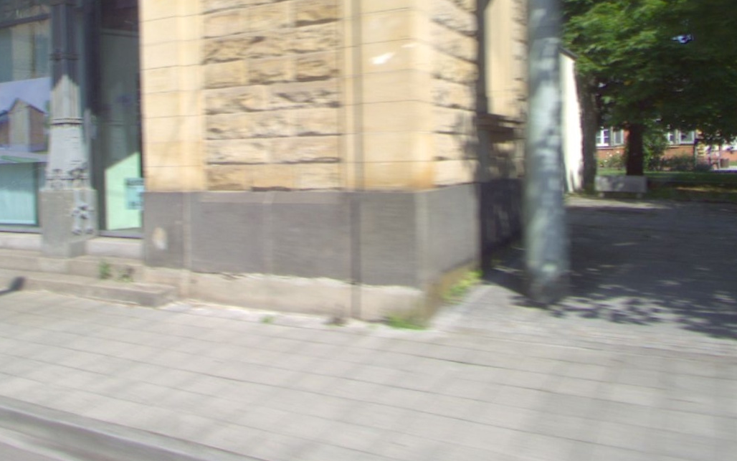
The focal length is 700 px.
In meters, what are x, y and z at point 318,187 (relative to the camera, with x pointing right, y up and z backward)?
(-0.44, 0.36, -6.07)

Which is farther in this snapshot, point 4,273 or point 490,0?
point 4,273

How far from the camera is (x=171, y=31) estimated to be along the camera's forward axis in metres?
6.68

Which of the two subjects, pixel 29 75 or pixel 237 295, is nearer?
pixel 237 295

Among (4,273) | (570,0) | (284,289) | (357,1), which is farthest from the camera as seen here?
(570,0)

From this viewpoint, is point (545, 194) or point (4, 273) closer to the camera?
point (4, 273)

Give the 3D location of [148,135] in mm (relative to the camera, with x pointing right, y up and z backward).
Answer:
(-2223, 924, -6882)

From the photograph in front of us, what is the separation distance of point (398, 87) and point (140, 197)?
9.16ft

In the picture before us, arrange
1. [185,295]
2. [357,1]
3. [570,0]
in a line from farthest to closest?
[570,0]
[185,295]
[357,1]

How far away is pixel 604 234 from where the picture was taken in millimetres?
9878

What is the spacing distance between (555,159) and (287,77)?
1404 cm

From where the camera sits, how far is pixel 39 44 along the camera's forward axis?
7.70m

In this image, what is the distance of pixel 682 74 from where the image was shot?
17.4 metres

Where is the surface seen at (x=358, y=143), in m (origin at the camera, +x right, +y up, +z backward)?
(-0.10, 0.71, -5.97)

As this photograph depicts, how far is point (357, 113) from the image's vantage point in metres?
5.98

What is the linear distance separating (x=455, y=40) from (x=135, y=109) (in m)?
3.97

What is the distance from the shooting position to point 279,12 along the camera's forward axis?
614 cm

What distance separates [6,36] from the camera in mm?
8655

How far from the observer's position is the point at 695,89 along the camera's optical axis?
17632 millimetres

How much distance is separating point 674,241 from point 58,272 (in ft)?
24.3

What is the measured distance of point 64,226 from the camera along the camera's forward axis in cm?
803

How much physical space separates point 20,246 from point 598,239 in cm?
723

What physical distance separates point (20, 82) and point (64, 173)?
130 cm
